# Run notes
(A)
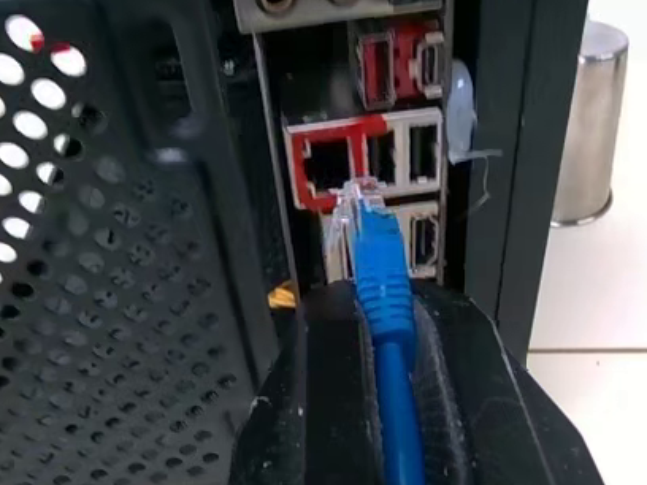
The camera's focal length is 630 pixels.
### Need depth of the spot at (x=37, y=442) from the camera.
I'd say 16.6 centimetres.

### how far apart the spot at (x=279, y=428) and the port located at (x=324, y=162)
It's about 7.8 centimetres.

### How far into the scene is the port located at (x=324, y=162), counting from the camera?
Its depth is about 13.3 centimetres.

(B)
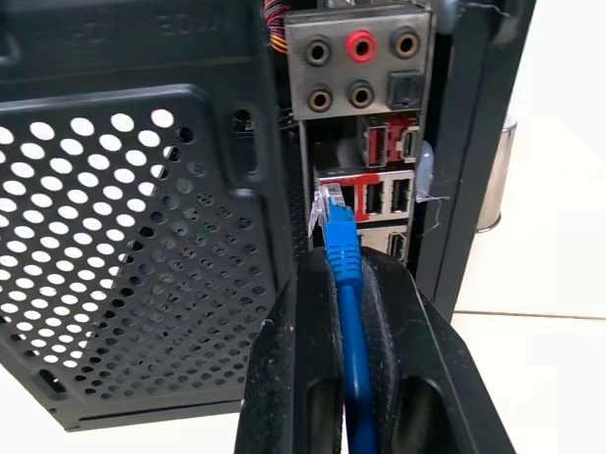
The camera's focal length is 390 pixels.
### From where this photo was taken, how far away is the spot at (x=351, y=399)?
6.7 centimetres or so.

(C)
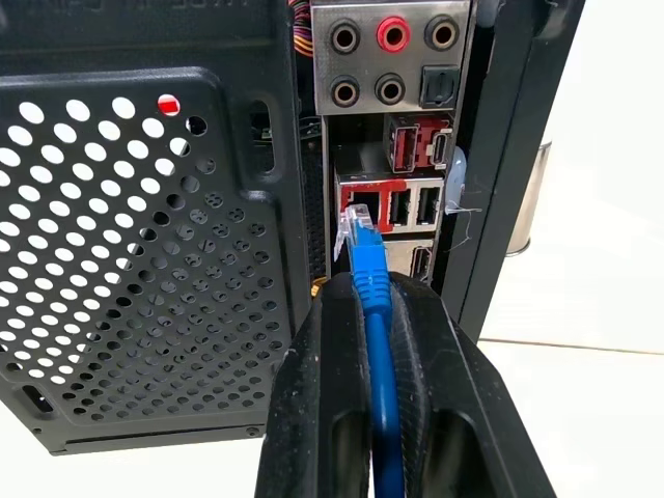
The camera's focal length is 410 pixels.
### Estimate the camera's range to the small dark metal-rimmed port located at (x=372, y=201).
Close to 12.9 centimetres.

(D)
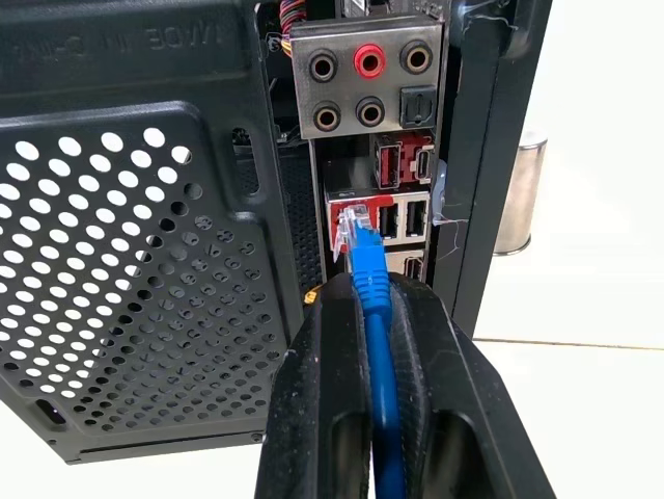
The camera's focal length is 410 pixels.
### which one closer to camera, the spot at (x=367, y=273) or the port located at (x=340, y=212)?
The spot at (x=367, y=273) is the nearer one.

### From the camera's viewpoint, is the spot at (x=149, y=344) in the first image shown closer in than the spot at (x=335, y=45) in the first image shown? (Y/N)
N.

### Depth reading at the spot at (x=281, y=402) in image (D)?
It's roughly 6.1 centimetres from the lens.

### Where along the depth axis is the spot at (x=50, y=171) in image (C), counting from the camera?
I'd estimate 10.9 centimetres.

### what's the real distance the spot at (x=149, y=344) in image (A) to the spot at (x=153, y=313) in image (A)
Close to 1.0 centimetres.

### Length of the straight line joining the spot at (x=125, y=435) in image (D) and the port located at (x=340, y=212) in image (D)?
Roughly 15.0 centimetres in a straight line.

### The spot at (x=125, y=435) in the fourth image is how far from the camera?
The depth is 18.8 centimetres.

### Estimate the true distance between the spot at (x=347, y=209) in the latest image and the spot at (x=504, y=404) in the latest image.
~7.9 centimetres

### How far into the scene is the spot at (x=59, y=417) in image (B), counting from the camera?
18.6 centimetres from the camera.

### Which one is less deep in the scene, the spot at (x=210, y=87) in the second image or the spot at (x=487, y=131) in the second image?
The nearer one is the spot at (x=210, y=87) in the second image.

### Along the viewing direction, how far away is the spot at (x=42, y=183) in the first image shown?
12.2 centimetres, roughly.

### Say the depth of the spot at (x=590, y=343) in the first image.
Roughly 24.4 centimetres.

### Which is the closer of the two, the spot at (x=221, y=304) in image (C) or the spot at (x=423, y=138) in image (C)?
The spot at (x=423, y=138) in image (C) is closest.

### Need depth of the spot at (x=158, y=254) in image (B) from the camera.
I'd estimate 13.6 centimetres.

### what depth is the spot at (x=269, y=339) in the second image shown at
About 6.5 centimetres.

